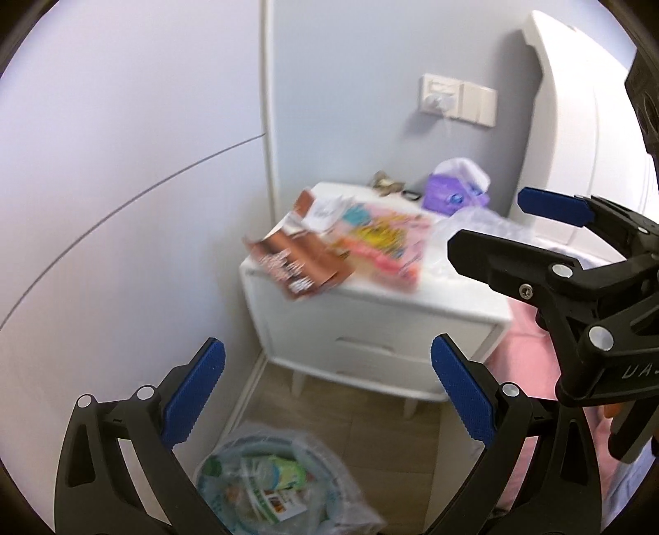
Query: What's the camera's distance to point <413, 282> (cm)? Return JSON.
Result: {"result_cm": 28.8}
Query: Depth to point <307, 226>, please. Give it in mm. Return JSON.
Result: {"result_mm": 380}
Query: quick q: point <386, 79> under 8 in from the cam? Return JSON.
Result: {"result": false}
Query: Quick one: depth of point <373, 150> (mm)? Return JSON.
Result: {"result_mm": 490}
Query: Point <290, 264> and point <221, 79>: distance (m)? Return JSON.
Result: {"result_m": 0.323}
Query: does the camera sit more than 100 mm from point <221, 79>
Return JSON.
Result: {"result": true}
